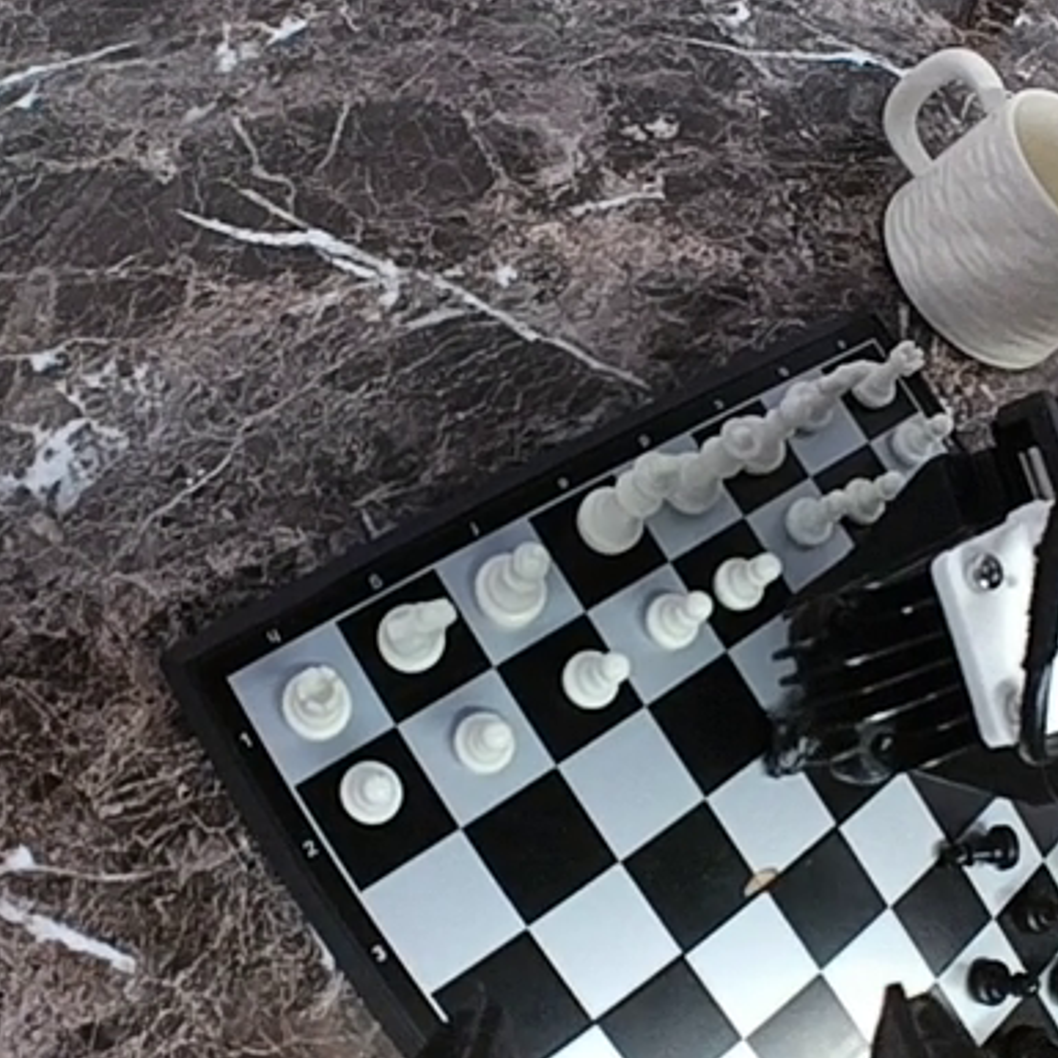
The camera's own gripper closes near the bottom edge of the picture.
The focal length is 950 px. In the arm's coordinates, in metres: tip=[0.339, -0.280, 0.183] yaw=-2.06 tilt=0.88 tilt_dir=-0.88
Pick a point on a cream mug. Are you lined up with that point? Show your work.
Cream mug: at (1023, 226)
Where the gripper would land if lowered straight down: (444, 958)
Error right in the image ≈ 0.184 m
Error up in the image ≈ 0.248 m
Image right, in the arm's axes = (cos(yaw), sin(yaw)) = (cos(-2.06), sin(-2.06)) = (-0.470, -0.883)
Image up, in the arm's axes = (-sin(yaw), cos(yaw)) = (0.883, -0.470)
Move = error right × image right + error up × image up = 0.184 × (-0.470, -0.883) + 0.248 × (0.883, -0.470) = (0.133, -0.279) m
New position = tip + move = (0.339, -0.280) + (0.133, -0.279) = (0.472, -0.559) m
Length of the move = √(0.133² + (-0.279)²) = 0.309 m
Lined up (within 0.02 m)? 0.309 ≥ 0.02, so no
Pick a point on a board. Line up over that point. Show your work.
Board: at (688, 924)
Where the gripper would land if lowered straight down: (444, 958)
Error right in the image ≈ 0.068 m
Error up in the image ≈ 0.010 m
Image right, in the arm's axes = (cos(yaw), sin(yaw)) = (cos(-2.06), sin(-2.06)) = (-0.470, -0.883)
Image up, in the arm's axes = (-sin(yaw), cos(yaw)) = (0.883, -0.470)
Move = error right × image right + error up × image up = 0.068 × (-0.470, -0.883) + 0.010 × (0.883, -0.470) = (-0.023, -0.065) m
New position = tip + move = (0.339, -0.280) + (-0.023, -0.065) = (0.316, -0.345) m
Length of the move = √((-0.023)² + (-0.065)²) = 0.069 m
Lined up before the move (within 0.02 m)? 0.069 ≥ 0.02, so no
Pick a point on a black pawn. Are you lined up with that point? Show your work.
Black pawn: at (993, 982)
Where the gripper would land if lowered straight down: (444, 958)
Error right in the image ≈ 0.174 m
Error up in the image ≈ -0.016 m
Image right, in the arm's axes = (cos(yaw), sin(yaw)) = (cos(-2.06), sin(-2.06)) = (-0.470, -0.883)
Image up, in the arm's axes = (-sin(yaw), cos(yaw)) = (0.883, -0.470)
Move = error right × image right + error up × image up = 0.174 × (-0.470, -0.883) + (-0.016) × (0.883, -0.470) = (-0.096, -0.146) m
New position = tip + move = (0.339, -0.280) + (-0.096, -0.146) = (0.243, -0.426) m
Length of the move = √((-0.096)² + (-0.146)²) = 0.175 m
Lined up (within 0.02 m)? 0.175 ≥ 0.02, so no
